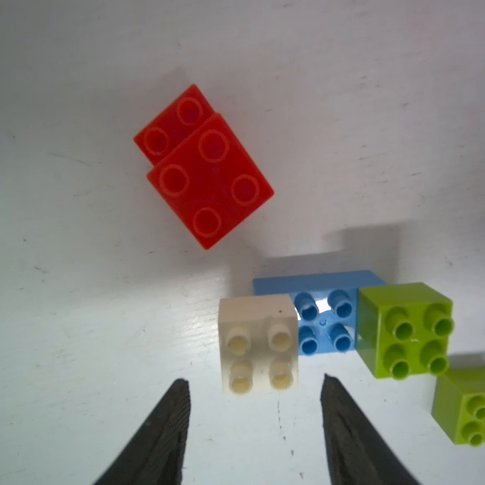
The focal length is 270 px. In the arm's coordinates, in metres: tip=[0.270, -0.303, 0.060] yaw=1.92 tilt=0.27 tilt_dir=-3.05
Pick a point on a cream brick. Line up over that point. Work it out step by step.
Cream brick: pixel (258, 342)
Spot straight below the gripper: (256, 370)
Offset right in the image ≈ 0.002 m
Offset up in the image ≈ 0.010 m
Image right, in the arm's axes = (cos(yaw), sin(yaw)) = (cos(1.92), sin(1.92)) = (-0.342, 0.940)
Image up, in the arm's axes = (-sin(yaw), cos(yaw)) = (-0.940, -0.342)
Move = offset right × image right + offset up × image up = 0.002 × (-0.342, 0.940) + 0.010 × (-0.940, -0.342) = (-0.010, -0.002) m
Target = tip + move = (0.270, -0.303) + (-0.010, -0.002) = (0.260, -0.305) m
Length of the move = √((-0.010)² + (-0.002)²) = 0.010 m
Lined up to begin with (within 0.02 m)? 0.010 < 0.02, so yes
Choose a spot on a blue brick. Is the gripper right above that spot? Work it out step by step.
Blue brick: pixel (323, 323)
Spot straight below the gripper: (256, 370)
Offset right in the image ≈ 0.034 m
Offset up in the image ≈ 0.005 m
Image right, in the arm's axes = (cos(yaw), sin(yaw)) = (cos(1.92), sin(1.92)) = (-0.342, 0.940)
Image up, in the arm's axes = (-sin(yaw), cos(yaw)) = (-0.940, -0.342)
Move = offset right × image right + offset up × image up = 0.034 × (-0.342, 0.940) + 0.005 × (-0.940, -0.342) = (-0.016, 0.030) m
Target = tip + move = (0.270, -0.303) + (-0.016, 0.030) = (0.254, -0.273) m
Length of the move = √((-0.016)² + 0.030²) = 0.034 m
Lined up (within 0.02 m)? 0.034 ≥ 0.02, so no
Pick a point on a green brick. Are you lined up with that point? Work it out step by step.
Green brick: pixel (405, 330)
Spot straight below the gripper: (256, 370)
Offset right in the image ≈ 0.062 m
Offset up in the image ≈ 0.012 m
Image right, in the arm's axes = (cos(yaw), sin(yaw)) = (cos(1.92), sin(1.92)) = (-0.342, 0.940)
Image up, in the arm's axes = (-sin(yaw), cos(yaw)) = (-0.940, -0.342)
Move = offset right × image right + offset up × image up = 0.062 × (-0.342, 0.940) + 0.012 × (-0.940, -0.342) = (-0.032, 0.054) m
Target = tip + move = (0.270, -0.303) + (-0.032, 0.054) = (0.238, -0.249) m
Length of the move = √((-0.032)² + 0.054²) = 0.063 m
Lined up (within 0.02 m)? 0.063 ≥ 0.02, so no
